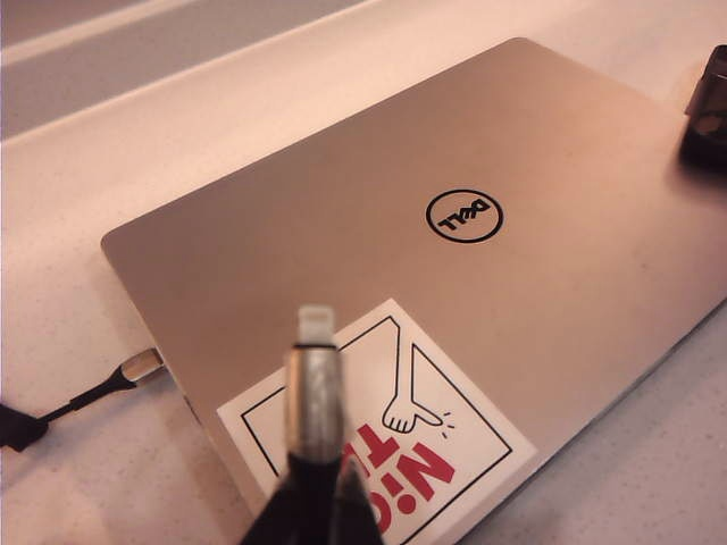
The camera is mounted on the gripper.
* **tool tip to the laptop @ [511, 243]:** 188 millimeters
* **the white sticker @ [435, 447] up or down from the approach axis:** down
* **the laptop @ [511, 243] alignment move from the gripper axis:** 77 millimeters right; 32 millimeters down
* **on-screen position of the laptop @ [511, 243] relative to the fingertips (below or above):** above
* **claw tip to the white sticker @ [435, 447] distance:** 109 millimeters
